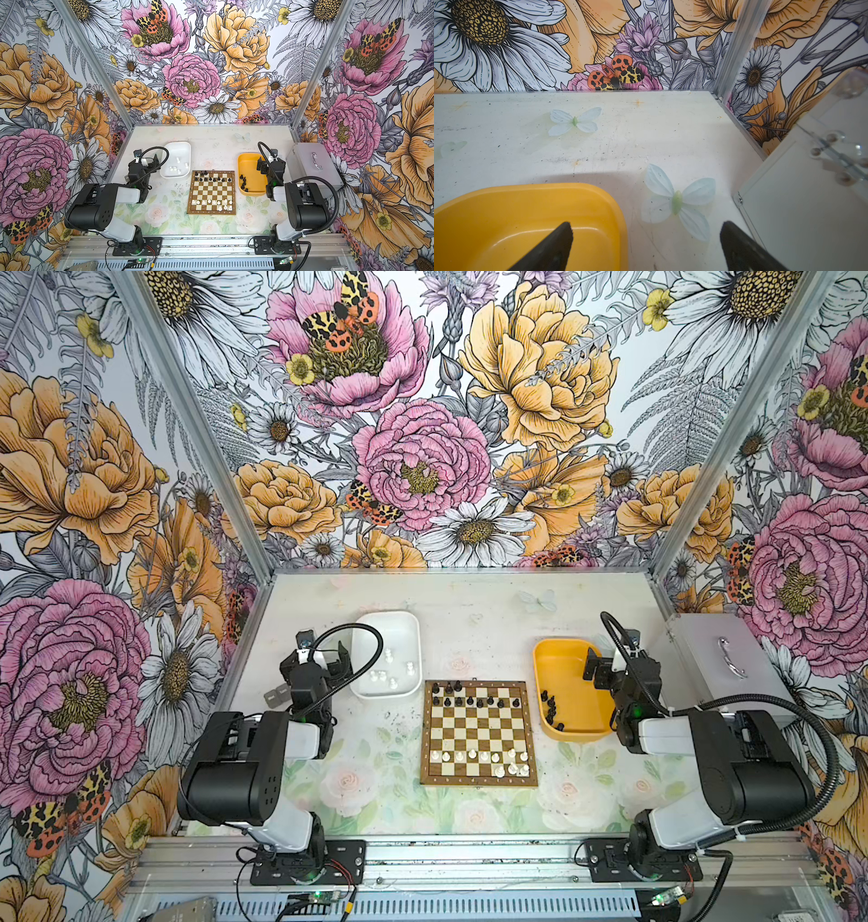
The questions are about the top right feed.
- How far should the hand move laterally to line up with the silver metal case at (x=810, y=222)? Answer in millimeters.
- 132 millimeters right
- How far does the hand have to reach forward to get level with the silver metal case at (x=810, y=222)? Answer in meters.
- ~0.018 meters
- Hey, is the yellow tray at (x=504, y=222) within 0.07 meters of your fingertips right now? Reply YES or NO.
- NO
